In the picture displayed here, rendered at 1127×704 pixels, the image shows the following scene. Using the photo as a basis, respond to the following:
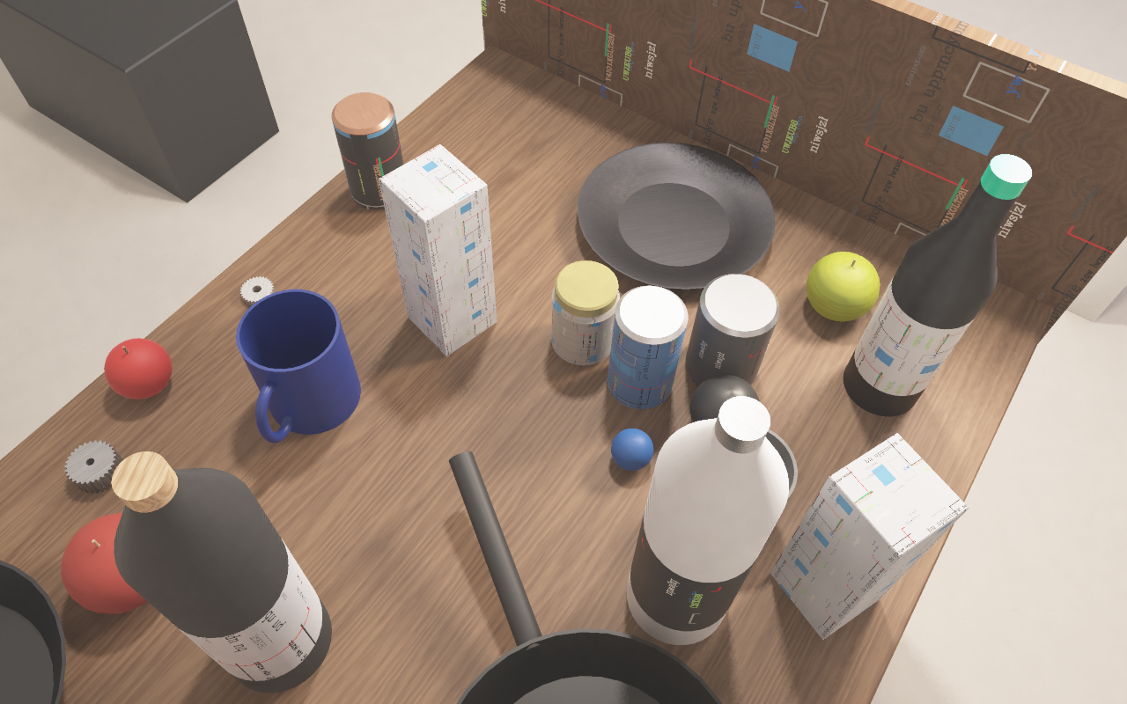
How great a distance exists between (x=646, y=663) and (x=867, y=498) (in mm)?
229

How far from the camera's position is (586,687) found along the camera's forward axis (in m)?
0.722

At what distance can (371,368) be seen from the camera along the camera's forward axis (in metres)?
0.897

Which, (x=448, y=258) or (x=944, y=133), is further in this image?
(x=944, y=133)

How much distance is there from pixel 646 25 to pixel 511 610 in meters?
0.672

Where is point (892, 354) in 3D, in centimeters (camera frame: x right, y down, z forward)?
(30.0, 0.2, 80.3)

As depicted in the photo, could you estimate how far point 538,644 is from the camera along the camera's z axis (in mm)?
703

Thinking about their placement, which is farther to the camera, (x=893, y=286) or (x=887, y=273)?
(x=887, y=273)

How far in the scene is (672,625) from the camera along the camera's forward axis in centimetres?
70.7

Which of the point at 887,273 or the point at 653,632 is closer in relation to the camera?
the point at 653,632

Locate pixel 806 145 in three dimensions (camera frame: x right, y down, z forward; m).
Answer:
(0.276, -0.234, 1.000)

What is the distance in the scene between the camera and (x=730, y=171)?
1.039 m

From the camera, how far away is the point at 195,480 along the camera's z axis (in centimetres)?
52.3

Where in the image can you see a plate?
[675, 215]

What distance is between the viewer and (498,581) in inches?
28.41

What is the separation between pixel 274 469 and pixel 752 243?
1.826ft

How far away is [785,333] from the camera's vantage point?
36.70 inches

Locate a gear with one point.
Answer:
(254, 287)

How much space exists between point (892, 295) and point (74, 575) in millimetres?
719
